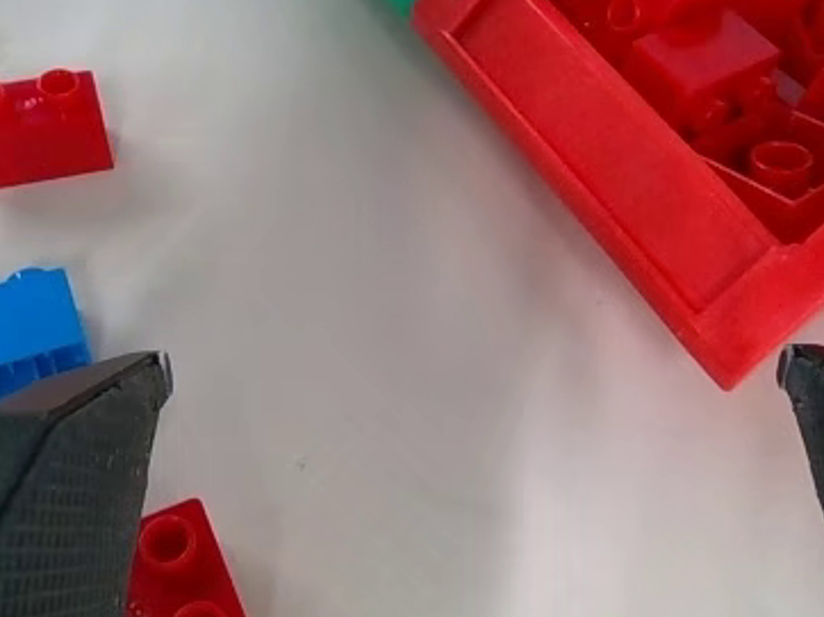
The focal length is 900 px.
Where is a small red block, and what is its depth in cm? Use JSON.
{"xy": [23, 130], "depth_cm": 20.5}
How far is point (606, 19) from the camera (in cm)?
21.6
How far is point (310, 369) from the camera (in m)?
0.198
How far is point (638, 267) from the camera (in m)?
0.196
